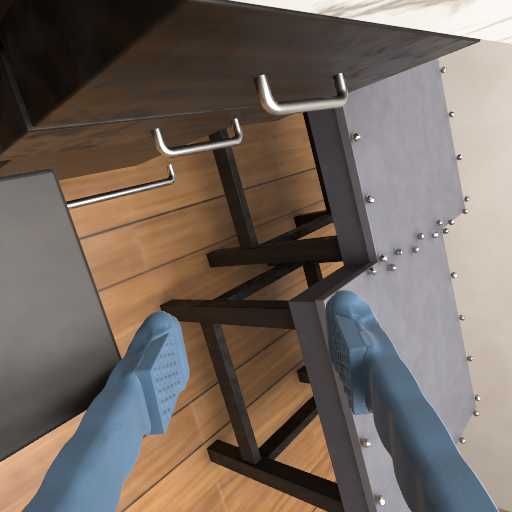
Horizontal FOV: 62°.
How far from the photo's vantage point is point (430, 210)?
1.04m

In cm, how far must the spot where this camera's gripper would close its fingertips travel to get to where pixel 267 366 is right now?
127.8

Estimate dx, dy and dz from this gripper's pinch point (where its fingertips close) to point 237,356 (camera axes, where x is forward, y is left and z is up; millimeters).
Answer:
(1141, 57, -279)

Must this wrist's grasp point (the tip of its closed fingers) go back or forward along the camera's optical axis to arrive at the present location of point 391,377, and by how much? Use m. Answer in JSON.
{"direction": "back", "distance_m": 0.055}

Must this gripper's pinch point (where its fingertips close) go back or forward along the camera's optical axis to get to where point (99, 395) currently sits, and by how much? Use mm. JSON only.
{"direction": "back", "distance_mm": 44}

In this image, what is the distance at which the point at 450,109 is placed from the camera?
73.83 inches

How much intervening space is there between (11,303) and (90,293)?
0.96 inches

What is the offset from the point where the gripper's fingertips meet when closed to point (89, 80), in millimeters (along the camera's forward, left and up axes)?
(80, 100, 140)

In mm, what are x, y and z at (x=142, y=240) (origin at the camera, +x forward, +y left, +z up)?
(1105, 297, 41)

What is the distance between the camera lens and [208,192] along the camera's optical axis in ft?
4.18

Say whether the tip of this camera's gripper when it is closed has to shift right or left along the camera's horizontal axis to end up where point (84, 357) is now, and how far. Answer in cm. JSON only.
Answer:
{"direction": "left", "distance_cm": 5.7}

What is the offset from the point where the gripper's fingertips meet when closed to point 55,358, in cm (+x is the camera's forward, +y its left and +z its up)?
(-3.9, 6.4, 0.2)

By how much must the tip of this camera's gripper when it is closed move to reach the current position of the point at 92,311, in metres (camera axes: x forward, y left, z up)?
(-0.029, 0.056, 0.015)

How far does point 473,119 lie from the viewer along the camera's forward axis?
182.8 cm

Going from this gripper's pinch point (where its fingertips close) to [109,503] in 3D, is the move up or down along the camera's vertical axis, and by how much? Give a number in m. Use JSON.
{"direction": "down", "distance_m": 0.029}

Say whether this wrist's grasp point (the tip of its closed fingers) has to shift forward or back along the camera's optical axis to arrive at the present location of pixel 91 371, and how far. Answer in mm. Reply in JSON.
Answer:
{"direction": "back", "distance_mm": 31}

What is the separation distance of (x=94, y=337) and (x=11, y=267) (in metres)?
0.04

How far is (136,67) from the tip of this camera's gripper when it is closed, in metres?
0.18

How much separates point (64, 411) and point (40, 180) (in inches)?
2.93

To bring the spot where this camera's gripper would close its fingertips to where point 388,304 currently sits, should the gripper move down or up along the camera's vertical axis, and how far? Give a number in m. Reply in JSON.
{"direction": "down", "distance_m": 0.065}
